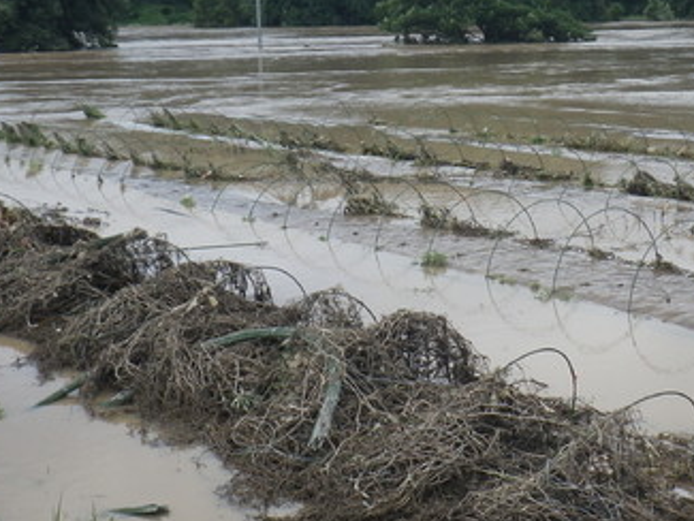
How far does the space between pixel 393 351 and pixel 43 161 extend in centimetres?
1140

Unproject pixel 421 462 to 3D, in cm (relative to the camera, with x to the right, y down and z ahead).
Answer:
(33, 88, 483)

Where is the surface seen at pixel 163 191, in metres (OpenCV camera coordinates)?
(-2.19, -0.84, 13.39)

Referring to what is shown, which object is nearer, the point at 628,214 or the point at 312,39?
the point at 628,214

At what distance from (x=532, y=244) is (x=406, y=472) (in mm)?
5161

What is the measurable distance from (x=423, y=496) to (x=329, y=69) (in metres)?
29.9

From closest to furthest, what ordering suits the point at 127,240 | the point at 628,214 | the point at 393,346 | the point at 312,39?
the point at 393,346, the point at 127,240, the point at 628,214, the point at 312,39

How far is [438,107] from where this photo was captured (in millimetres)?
22008

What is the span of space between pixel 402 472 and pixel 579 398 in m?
1.73

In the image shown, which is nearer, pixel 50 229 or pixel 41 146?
pixel 50 229

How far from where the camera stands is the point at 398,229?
10.7 m

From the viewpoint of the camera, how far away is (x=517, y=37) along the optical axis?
47786 mm

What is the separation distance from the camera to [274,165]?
14089 millimetres

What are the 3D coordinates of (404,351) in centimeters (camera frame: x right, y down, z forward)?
(32, 50, 602)

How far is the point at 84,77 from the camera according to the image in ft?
108

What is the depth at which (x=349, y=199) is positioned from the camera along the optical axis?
37.7ft

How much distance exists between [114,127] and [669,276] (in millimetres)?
13720

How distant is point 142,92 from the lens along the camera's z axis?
89.0 feet

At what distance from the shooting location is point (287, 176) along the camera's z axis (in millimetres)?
13569

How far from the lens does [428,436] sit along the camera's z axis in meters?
4.95

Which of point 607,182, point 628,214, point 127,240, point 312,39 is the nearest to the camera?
point 127,240

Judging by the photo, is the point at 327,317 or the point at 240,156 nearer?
the point at 327,317

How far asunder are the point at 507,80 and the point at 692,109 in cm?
884
